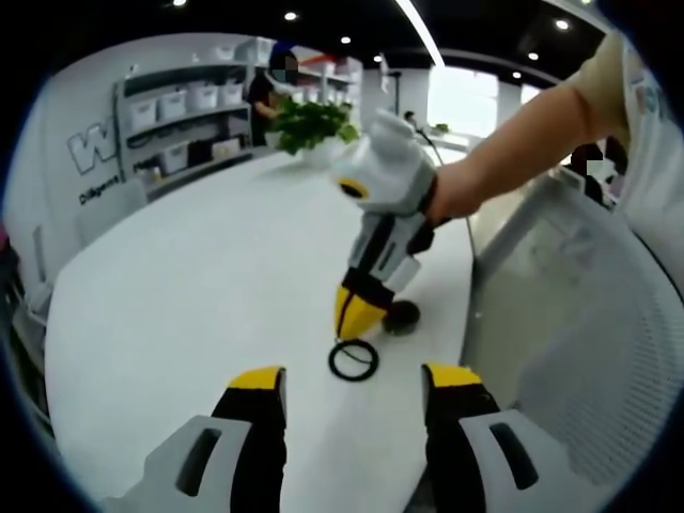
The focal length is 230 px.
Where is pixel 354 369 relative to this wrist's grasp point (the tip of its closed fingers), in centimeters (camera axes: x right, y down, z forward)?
(0.0, 4.2, 8.5)

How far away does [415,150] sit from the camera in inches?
6.38

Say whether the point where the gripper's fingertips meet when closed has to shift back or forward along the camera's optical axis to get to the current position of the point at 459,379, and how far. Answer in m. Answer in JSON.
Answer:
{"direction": "back", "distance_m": 0.034}

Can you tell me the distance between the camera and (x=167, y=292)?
0.907ft

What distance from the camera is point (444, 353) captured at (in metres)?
0.210

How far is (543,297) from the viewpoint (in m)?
0.191

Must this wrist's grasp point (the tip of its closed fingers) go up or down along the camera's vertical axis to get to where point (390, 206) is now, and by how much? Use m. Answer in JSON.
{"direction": "up", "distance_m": 0.107}

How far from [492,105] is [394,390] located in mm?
5568

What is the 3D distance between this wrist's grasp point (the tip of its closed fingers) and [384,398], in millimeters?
90

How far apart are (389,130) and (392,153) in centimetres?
1.8

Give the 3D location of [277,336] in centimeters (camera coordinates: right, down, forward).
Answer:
(-7.9, 7.9, 23.0)

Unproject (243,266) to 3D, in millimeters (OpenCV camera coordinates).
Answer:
(-168, 5, 331)

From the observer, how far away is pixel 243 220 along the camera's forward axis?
470 millimetres

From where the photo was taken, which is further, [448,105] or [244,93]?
[448,105]

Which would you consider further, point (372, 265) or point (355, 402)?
point (372, 265)

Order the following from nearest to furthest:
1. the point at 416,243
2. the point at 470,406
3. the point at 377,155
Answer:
the point at 470,406, the point at 377,155, the point at 416,243

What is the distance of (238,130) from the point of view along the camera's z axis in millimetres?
2219

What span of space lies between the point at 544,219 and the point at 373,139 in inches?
10.50

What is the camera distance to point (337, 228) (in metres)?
0.427

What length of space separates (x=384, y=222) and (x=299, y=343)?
15.0 cm

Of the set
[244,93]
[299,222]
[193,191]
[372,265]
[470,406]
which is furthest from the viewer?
[244,93]

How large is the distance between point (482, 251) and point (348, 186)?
27.2 cm

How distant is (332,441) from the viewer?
0.143 metres

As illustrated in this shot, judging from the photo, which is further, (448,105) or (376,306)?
(448,105)

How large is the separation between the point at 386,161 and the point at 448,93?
539.0 cm

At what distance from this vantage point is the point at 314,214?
1.589 feet

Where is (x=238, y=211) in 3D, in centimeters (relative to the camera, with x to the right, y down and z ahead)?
(-28.4, -13.4, 52.1)
